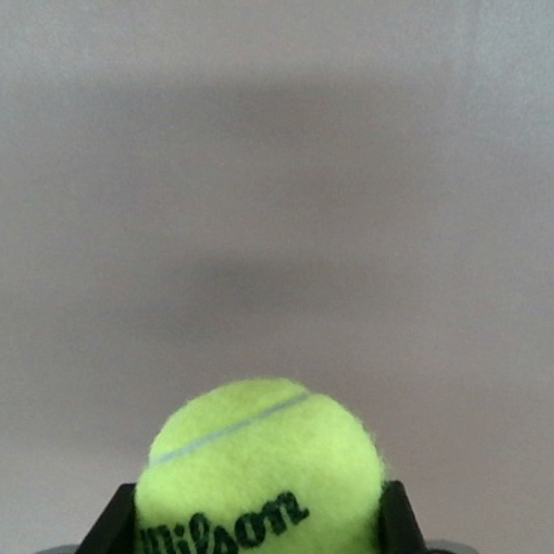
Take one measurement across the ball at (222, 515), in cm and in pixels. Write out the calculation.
Physical size ≈ 5.6 cm
Edge pixels: (138, 515), (377, 515)
Size in the image = 377 − 138 = 239 px
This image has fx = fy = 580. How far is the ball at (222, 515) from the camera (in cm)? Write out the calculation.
Distance = focal length × physical size / size in the image = 580 × 5.6 / 239 = 13.6 cm
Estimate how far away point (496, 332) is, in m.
0.350
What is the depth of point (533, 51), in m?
0.288
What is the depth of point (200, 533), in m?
0.126
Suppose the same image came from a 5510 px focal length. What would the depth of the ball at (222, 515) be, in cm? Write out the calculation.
Distance = focal length × physical size / size in the image = 5510 × 5.6 / 239 = 129.1 cm
